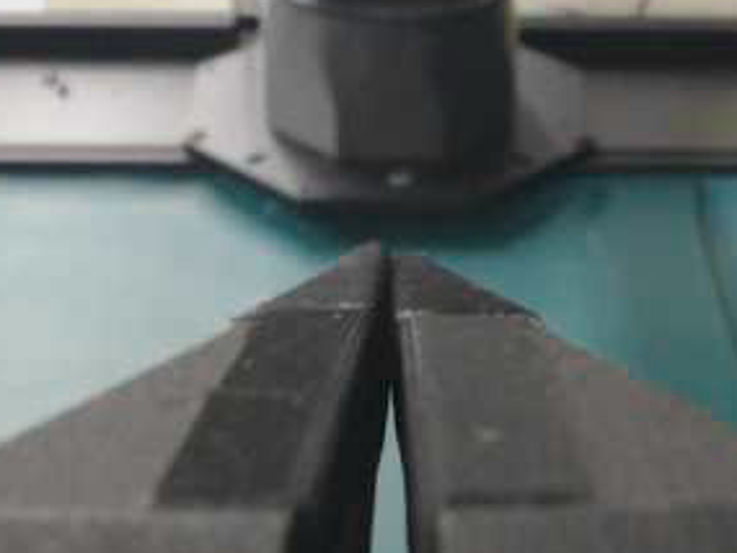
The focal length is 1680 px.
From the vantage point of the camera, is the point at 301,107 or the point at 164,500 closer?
the point at 164,500

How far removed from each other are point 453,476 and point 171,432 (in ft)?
0.060

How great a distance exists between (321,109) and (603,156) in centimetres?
12.7

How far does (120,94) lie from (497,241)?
0.734 ft

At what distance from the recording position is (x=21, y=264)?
2.149 ft

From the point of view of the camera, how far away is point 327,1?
2.104 feet

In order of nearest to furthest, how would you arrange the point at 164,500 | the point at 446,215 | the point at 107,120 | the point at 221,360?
the point at 164,500 < the point at 221,360 < the point at 446,215 < the point at 107,120

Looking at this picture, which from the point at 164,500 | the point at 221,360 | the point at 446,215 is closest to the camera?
the point at 164,500

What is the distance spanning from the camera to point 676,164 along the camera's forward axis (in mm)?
711

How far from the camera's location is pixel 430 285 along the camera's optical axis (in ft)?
0.458

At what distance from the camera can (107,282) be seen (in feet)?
2.124

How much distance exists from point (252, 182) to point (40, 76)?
166 mm

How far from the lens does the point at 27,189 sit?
705mm

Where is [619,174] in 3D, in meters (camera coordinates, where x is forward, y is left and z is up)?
(0.706, -0.106, 0.043)

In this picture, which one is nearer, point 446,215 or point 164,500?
point 164,500

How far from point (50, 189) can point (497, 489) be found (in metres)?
0.630

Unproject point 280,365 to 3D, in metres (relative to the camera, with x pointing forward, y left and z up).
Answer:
(0.118, 0.006, -0.006)

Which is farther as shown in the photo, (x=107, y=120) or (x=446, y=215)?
(x=107, y=120)

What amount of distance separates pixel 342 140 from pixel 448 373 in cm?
56.2

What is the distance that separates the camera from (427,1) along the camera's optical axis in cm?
64.2

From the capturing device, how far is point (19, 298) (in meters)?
0.635

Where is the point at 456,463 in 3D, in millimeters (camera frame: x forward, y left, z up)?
(98, -5, -11)

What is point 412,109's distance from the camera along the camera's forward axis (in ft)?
2.168
